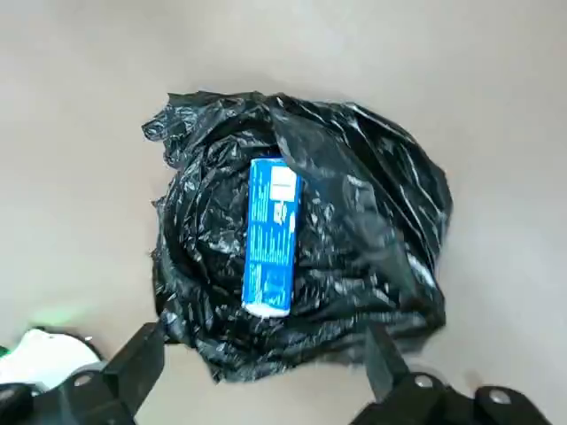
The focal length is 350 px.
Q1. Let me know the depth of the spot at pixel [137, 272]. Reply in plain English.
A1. Relative to the camera, the spot at pixel [137, 272] sits at a depth of 51.2 cm.

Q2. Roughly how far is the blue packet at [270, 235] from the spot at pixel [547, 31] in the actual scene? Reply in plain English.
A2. distance from the blue packet at [270, 235] to the spot at pixel [547, 31] is roughly 34.0 cm

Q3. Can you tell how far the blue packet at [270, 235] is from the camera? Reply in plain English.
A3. In camera coordinates, the blue packet at [270, 235] has a depth of 38.1 cm.

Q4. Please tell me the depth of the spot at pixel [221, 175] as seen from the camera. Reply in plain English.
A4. In camera coordinates, the spot at pixel [221, 175] has a depth of 42.7 cm.

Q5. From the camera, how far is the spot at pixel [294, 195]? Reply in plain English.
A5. The distance from the camera to the spot at pixel [294, 195] is 36.7 cm.

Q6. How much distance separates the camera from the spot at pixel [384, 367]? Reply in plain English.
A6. The camera sees the spot at pixel [384, 367] at a depth of 11.0 cm.

